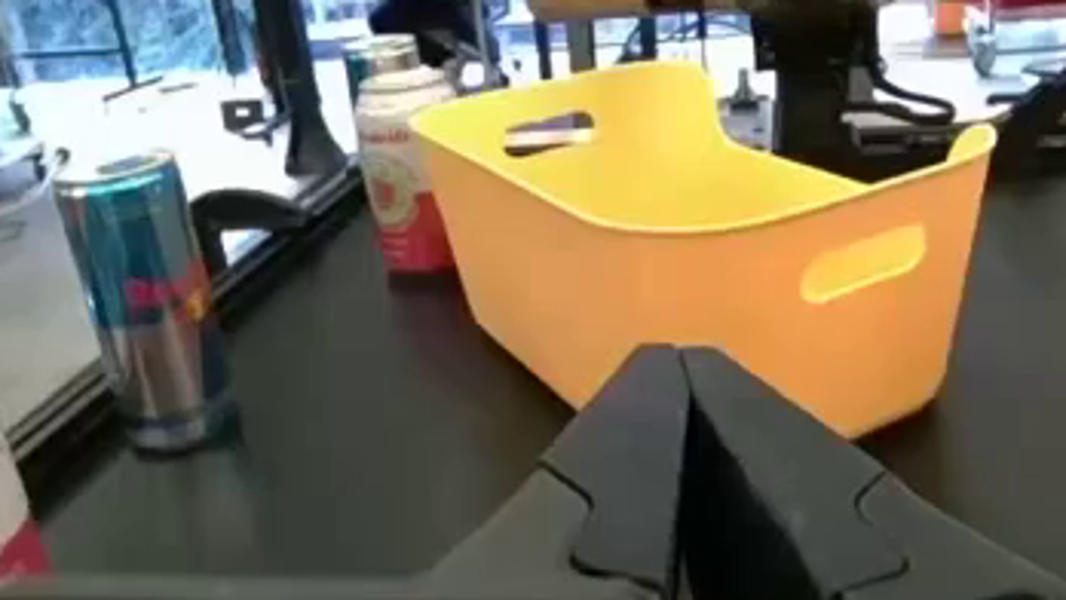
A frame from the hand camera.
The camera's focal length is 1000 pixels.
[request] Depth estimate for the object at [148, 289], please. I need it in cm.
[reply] 44.5 centimetres.
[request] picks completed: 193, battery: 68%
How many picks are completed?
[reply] 193 picks
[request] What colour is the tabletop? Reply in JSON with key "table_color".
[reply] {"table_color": "black"}
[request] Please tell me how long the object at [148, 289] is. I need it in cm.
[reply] 13.5 centimetres.
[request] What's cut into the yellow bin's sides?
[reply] Rounded handle slots
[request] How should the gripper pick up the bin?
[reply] Pinch its rim or a handle, keeping it level
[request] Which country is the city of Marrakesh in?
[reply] Morocco
